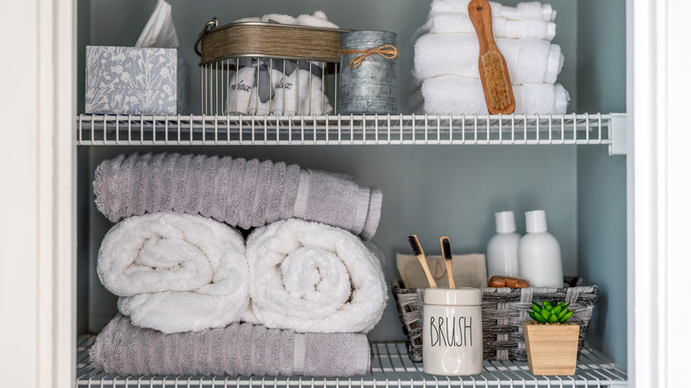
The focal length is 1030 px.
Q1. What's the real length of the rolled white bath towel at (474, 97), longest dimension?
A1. Approximately 208 millimetres.

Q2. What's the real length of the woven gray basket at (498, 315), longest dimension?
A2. Approximately 255 millimetres.

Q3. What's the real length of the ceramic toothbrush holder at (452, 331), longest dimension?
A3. Approximately 108 millimetres.

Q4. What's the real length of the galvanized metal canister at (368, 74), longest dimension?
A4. Approximately 105 millimetres.

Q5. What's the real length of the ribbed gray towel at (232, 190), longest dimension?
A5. Approximately 376 millimetres.

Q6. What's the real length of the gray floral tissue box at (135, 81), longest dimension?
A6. Approximately 131 millimetres.

